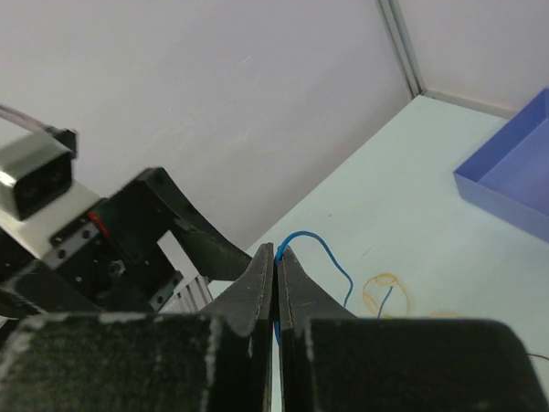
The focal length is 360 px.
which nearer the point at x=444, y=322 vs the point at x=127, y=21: point at x=444, y=322
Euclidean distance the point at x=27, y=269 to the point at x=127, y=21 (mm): 540
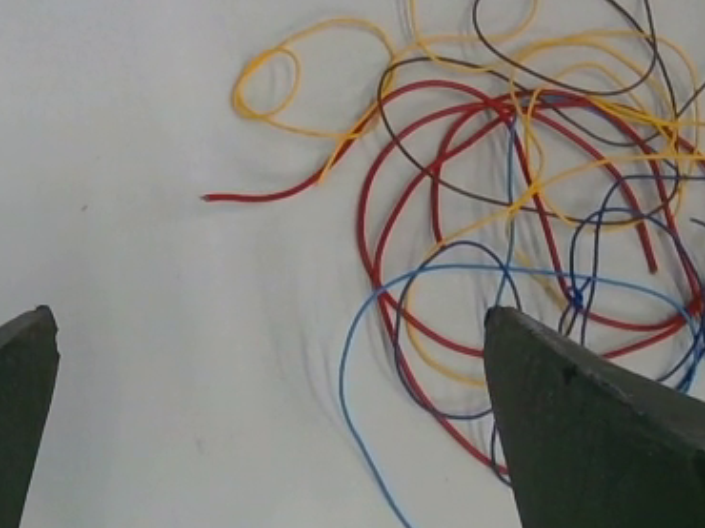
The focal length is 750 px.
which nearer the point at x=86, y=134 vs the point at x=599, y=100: point at x=86, y=134
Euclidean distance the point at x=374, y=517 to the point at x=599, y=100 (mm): 247
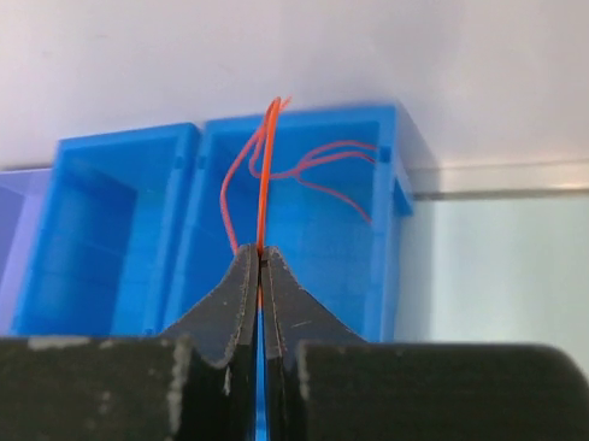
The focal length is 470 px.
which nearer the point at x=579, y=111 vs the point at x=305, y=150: point at x=579, y=111
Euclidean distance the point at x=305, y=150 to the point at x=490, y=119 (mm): 135
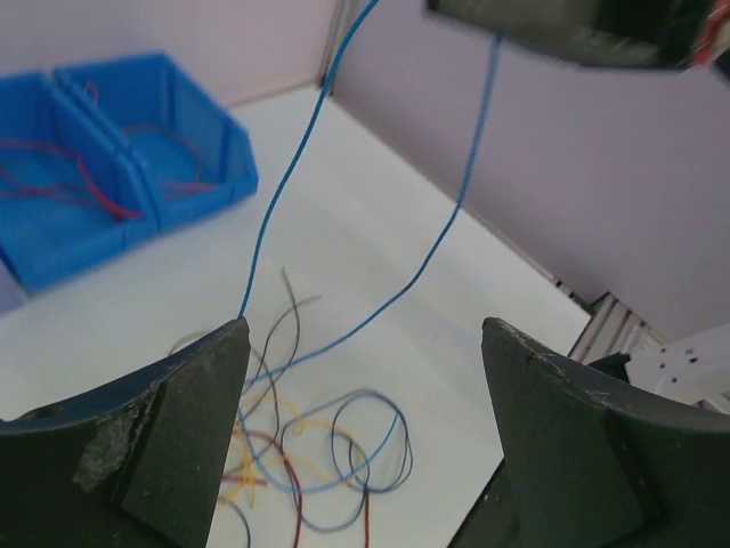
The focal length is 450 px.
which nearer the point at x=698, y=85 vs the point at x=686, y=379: point at x=686, y=379
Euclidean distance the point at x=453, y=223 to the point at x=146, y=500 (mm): 757
